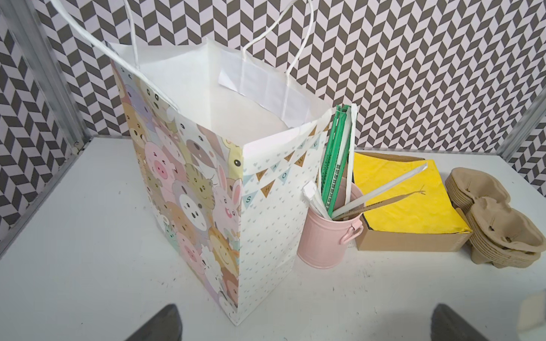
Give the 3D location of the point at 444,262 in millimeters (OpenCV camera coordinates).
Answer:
(319, 159, 432)

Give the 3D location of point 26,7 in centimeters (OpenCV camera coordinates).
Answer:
(-40.4, -25.3, 47.8)

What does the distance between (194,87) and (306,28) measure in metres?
0.292

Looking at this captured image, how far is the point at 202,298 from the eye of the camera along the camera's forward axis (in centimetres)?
36.3

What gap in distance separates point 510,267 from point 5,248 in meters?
0.810

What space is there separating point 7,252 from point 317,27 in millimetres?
621

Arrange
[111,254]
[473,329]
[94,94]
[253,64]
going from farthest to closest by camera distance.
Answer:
[94,94] → [111,254] → [253,64] → [473,329]

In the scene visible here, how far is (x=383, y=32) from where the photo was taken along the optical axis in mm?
529

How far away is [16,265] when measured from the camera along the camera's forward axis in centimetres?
39.0

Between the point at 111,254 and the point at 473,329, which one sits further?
the point at 111,254

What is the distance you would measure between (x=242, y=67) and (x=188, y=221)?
191 millimetres

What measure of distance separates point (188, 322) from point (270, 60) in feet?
1.554

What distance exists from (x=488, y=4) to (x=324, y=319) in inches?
27.04

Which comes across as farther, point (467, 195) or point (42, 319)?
point (467, 195)

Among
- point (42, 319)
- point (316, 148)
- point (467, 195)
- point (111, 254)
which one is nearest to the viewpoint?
point (316, 148)

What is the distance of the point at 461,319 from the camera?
0.070 metres

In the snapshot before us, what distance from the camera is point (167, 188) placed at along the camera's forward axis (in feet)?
1.056

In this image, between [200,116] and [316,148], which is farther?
[200,116]

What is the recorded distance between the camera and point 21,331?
1.086 ft

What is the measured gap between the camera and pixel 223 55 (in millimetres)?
330

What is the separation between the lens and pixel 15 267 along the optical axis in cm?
38.9

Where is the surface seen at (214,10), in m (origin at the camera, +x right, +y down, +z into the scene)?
(-0.104, -0.282, 0.495)
